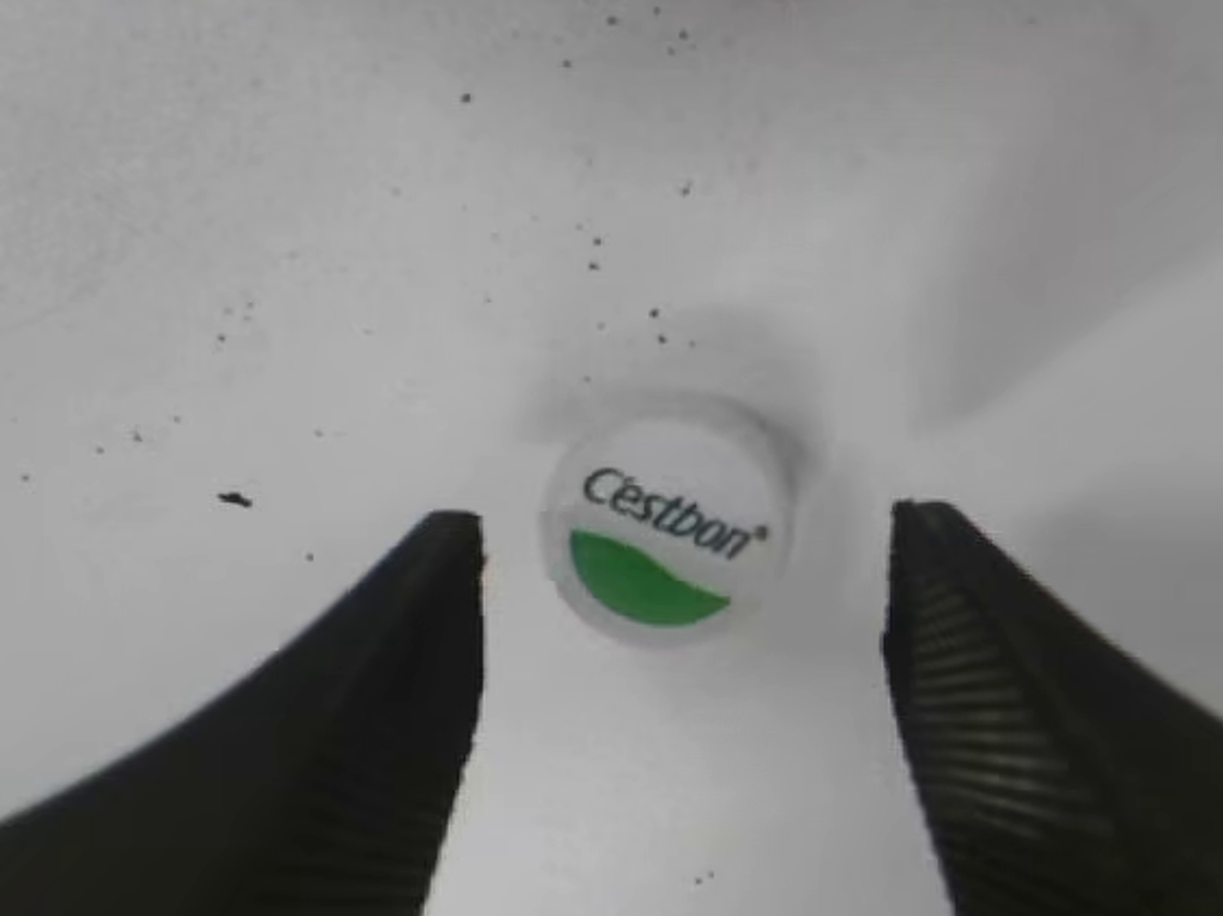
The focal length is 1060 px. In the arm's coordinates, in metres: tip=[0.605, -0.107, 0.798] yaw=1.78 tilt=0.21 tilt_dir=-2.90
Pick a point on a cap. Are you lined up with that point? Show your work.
Cap: at (664, 516)
Where the gripper would land: (690, 556)
Error right in the image ≈ -0.003 m
Error up in the image ≈ 0.005 m
Image right, in the arm's axes = (cos(yaw), sin(yaw)) = (cos(1.78), sin(1.78)) = (-0.208, 0.978)
Image up, in the arm's axes = (-sin(yaw), cos(yaw)) = (-0.978, -0.208)
Move = error right × image right + error up × image up = -0.003 × (-0.208, 0.978) + 0.005 × (-0.978, -0.208) = (-0.004, -0.004) m
New position = tip + move = (0.605, -0.107) + (-0.004, -0.004) = (0.601, -0.111) m
Length of the move = √((-0.004)² + (-0.004)²) = 0.006 m
Lined up (within 0.02 m)? 0.006 < 0.02, so yes
